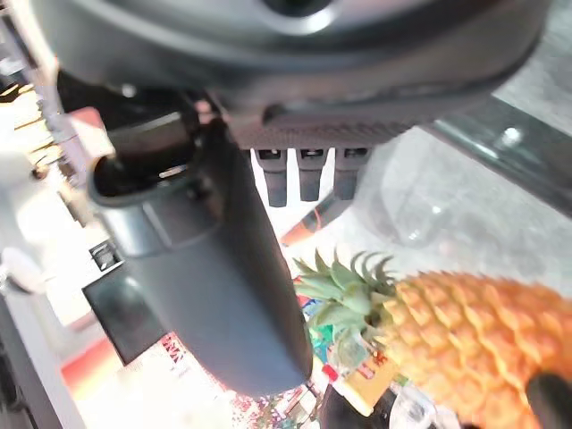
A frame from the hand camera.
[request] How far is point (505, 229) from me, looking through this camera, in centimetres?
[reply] Estimated at 31.2 cm.
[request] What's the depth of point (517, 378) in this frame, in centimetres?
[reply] Looks like 13.5 cm.
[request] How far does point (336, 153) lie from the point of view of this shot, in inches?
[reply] About 5.1 in from the camera.
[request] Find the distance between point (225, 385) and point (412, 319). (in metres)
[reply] About 0.140 m.
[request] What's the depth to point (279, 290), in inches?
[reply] Close to 2.8 in.
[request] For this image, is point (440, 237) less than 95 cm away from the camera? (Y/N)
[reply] Y
